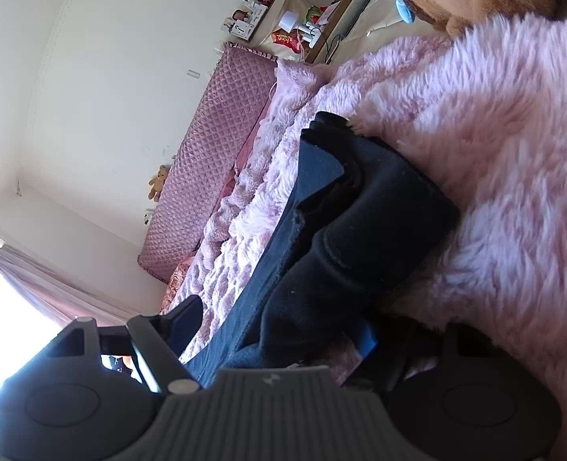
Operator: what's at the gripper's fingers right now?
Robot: dark navy fabric
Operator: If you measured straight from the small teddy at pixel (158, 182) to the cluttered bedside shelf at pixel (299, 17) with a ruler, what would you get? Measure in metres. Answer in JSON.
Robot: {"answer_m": 1.71}
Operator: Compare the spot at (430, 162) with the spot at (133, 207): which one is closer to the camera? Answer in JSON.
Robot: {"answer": "spot at (430, 162)"}
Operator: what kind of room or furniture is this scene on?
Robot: a bed in a bedroom
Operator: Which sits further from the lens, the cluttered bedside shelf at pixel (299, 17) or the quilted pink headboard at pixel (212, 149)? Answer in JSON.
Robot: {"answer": "quilted pink headboard"}
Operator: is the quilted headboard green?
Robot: No, the quilted headboard is pink.
